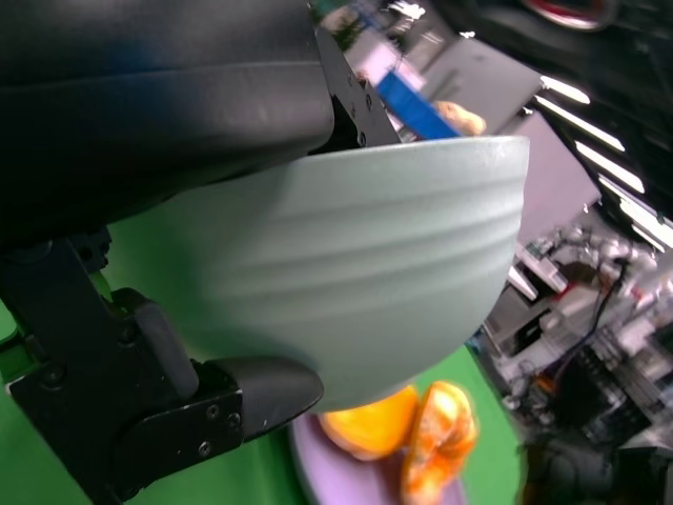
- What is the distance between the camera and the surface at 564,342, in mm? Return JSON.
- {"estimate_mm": 2560}
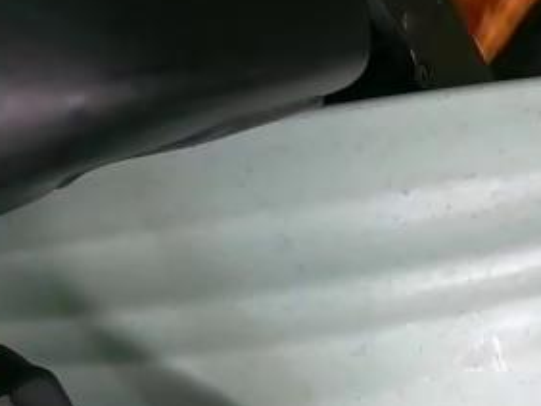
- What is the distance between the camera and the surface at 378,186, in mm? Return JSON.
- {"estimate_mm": 91}
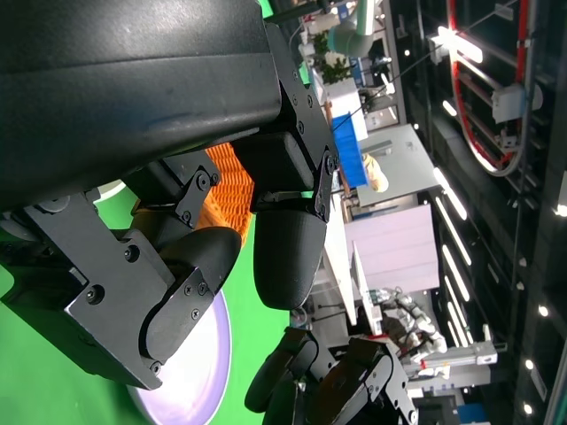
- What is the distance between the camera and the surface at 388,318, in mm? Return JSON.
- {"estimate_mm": 2730}
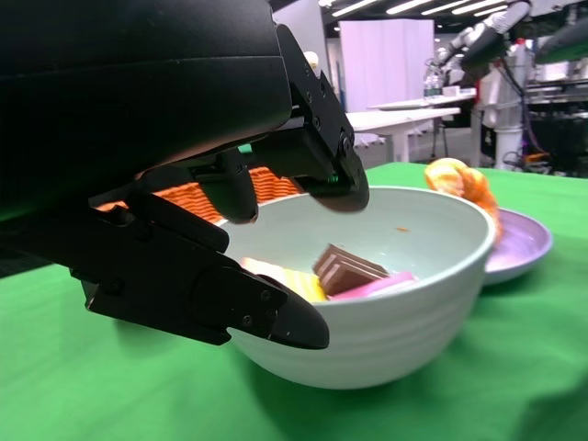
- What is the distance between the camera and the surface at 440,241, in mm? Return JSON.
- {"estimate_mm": 286}
